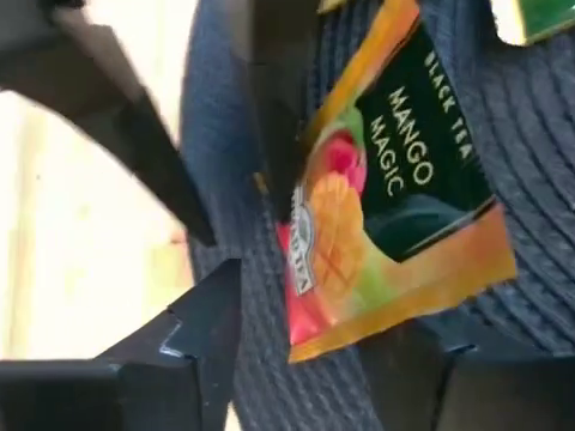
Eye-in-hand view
nearer item, the surface at (484, 122) vs the surface at (165, 98):
The surface at (484, 122)
which nearer the surface at (495, 169) vs the surface at (429, 405):
The surface at (429, 405)
lens-to-surface at (177, 137) distance:
16.2 cm
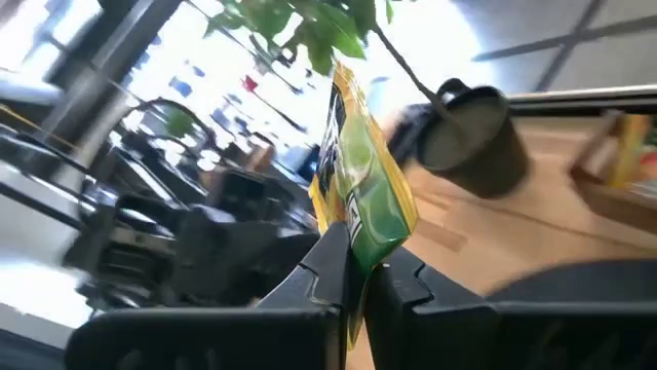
nearer item, the surface at (587, 122) vs the surface at (107, 35):
The surface at (587, 122)
which nearer the surface at (65, 60) vs the surface at (431, 62):
The surface at (431, 62)
lens-to-surface at (463, 125) distance:
40.3 cm
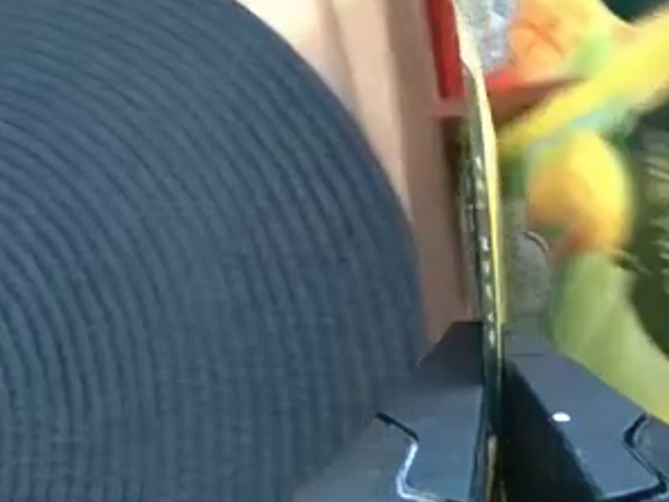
nearer item, the surface at (467, 368) vs the surface at (307, 343):
The surface at (467, 368)
which nearer the surface at (532, 471) vs the surface at (282, 55):
The surface at (532, 471)
lens-to-surface at (584, 397) distance:
7.7 cm
